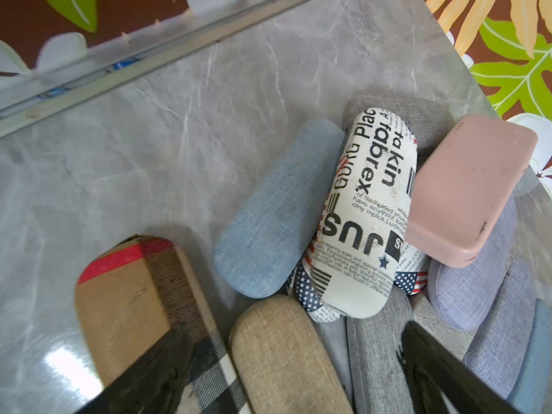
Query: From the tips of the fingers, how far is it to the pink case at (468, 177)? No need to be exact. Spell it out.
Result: two hundred one millimetres
